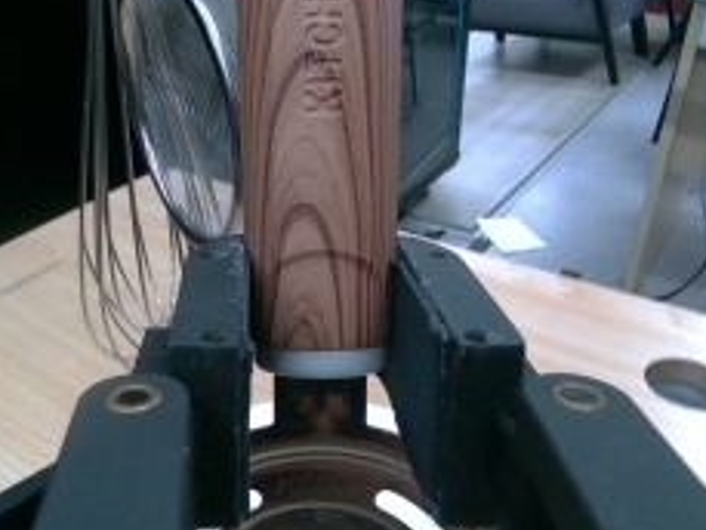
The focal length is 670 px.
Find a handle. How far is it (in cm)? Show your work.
Pixel: (316, 137)
Opposite edges: (242, 141), (399, 141)
Apparent span = 399 - 242 = 157 px
Actual span: about 2.3 cm
Depth = focal length * actual span / apparent span = 670 * 2.3 / 157 = 9.8 cm
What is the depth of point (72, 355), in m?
0.47
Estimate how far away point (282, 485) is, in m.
0.09
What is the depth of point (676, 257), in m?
1.72
